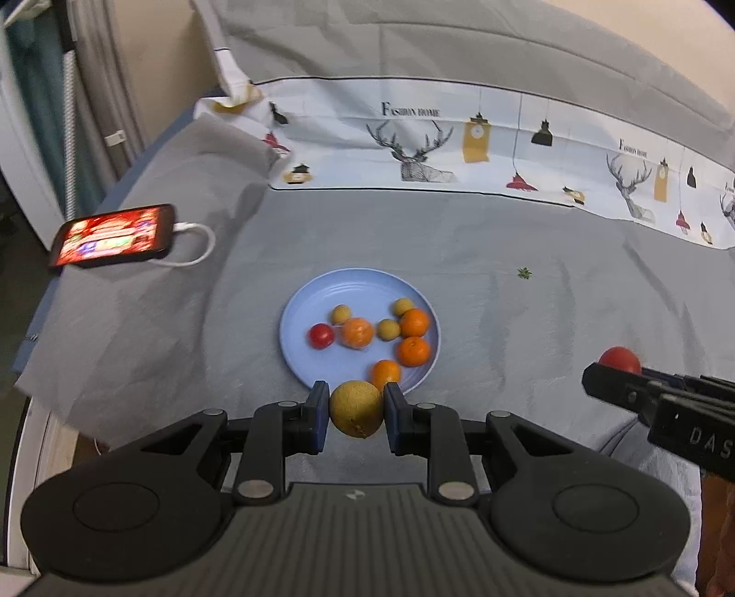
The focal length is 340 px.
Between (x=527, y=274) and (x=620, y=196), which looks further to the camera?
(x=620, y=196)

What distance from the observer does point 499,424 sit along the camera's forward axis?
3.51 inches

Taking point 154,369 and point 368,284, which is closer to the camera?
point 154,369

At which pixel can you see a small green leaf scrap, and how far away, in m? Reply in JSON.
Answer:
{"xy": [524, 273], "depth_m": 0.515}

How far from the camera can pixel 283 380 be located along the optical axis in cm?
39.3

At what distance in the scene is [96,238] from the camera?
0.955 feet

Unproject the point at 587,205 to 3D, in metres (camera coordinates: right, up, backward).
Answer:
(0.530, 0.233, -0.631)

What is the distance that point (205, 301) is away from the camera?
39.2cm

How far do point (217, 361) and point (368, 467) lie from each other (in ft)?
0.713

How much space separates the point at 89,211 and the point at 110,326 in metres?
0.690

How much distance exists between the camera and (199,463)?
2.59 inches

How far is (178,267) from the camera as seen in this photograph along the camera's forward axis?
1.041 ft

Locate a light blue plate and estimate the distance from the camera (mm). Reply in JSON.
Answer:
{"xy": [322, 294], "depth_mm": 465}

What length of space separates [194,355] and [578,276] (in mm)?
610

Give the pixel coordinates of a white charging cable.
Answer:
[193, 248]

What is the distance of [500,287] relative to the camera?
0.498 m

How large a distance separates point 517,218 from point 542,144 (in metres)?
0.245

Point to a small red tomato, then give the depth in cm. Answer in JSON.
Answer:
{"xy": [321, 336], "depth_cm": 41.2}

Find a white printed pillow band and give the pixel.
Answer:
[460, 138]

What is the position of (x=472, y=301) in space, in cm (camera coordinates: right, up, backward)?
(16.8, 0.9, -48.2)

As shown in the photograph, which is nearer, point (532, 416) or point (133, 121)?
point (532, 416)

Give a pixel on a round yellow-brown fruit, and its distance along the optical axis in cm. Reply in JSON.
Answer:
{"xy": [356, 409], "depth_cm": 12.7}

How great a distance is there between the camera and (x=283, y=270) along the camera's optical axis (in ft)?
1.610
